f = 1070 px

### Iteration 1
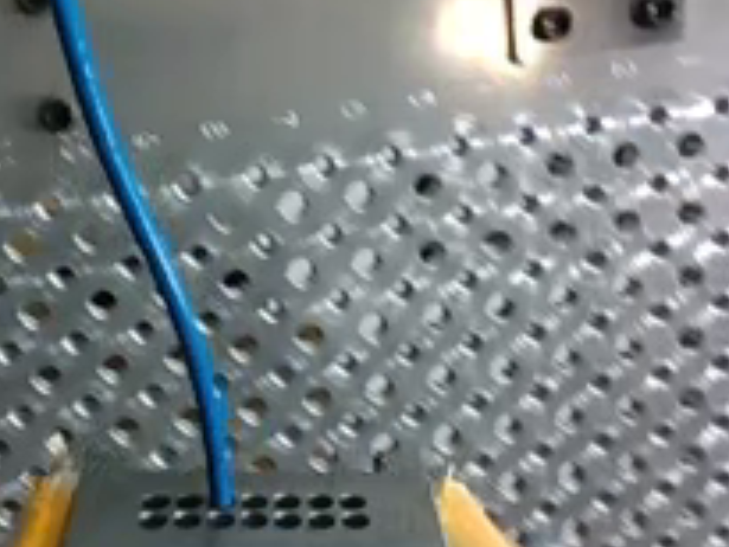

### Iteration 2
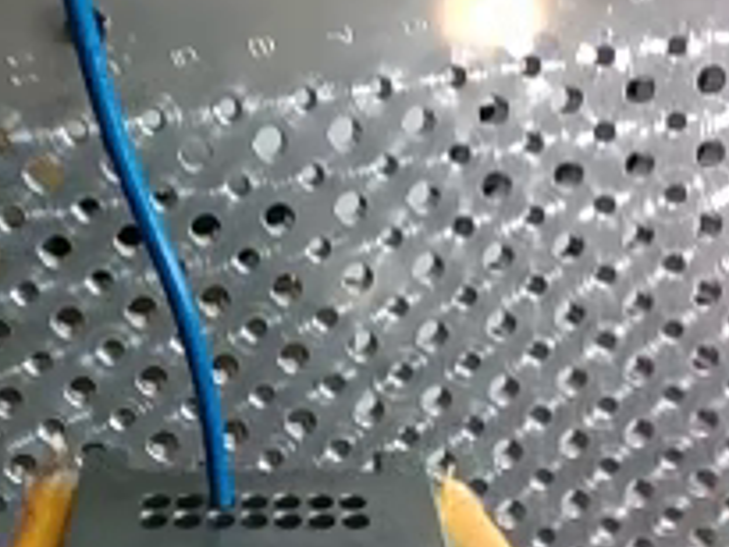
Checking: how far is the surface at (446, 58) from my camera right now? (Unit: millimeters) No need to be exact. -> 289
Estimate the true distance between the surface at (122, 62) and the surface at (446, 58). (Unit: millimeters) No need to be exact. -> 84
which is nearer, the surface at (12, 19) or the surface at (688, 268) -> surface at (12, 19)
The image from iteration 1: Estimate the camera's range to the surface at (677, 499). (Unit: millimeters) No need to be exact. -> 365
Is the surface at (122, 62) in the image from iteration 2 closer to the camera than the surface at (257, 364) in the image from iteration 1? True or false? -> true
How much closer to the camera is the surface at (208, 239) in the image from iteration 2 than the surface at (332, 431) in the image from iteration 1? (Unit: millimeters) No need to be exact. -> 46
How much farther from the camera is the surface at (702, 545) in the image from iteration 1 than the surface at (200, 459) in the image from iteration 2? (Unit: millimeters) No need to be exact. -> 72
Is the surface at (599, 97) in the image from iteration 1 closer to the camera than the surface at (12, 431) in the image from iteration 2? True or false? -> false
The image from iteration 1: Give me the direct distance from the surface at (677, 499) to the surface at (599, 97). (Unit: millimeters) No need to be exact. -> 136
